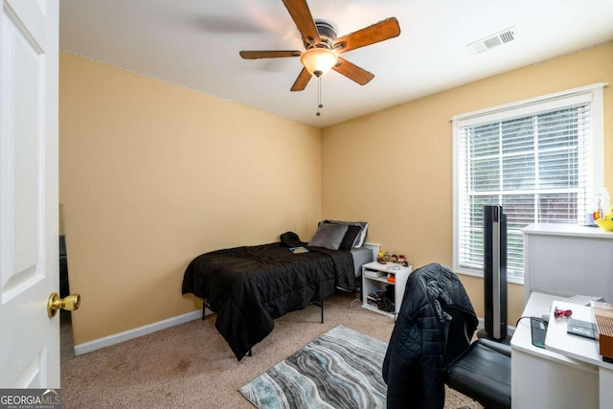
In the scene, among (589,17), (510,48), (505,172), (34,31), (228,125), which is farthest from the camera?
(228,125)

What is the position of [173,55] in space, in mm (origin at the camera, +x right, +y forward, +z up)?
(-1150, 2172, 1295)

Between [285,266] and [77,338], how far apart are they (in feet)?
6.14

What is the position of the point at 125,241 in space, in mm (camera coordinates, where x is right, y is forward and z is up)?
(-1729, 2400, -358)

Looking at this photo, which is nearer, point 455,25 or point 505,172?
point 455,25

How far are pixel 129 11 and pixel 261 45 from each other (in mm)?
904

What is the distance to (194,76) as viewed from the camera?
2521mm

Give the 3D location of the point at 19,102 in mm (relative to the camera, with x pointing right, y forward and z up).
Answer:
(-685, 598, 245)

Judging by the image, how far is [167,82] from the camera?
8.64 feet

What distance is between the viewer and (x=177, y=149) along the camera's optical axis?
272 cm

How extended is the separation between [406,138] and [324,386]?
2758mm

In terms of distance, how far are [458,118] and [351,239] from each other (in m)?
1.86

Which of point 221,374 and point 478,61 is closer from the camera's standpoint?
point 221,374

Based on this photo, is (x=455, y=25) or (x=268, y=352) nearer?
(x=455, y=25)

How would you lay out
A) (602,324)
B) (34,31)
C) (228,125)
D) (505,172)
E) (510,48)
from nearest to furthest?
(34,31) → (602,324) → (510,48) → (505,172) → (228,125)

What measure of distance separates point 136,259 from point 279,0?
99.1 inches

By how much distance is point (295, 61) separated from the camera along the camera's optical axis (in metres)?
2.26

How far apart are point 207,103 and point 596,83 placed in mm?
3600

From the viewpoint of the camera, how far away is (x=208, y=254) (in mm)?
2838

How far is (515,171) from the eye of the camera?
2.43 metres

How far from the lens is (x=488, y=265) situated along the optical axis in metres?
1.98

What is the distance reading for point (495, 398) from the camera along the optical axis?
1061mm

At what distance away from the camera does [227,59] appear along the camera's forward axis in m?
2.24
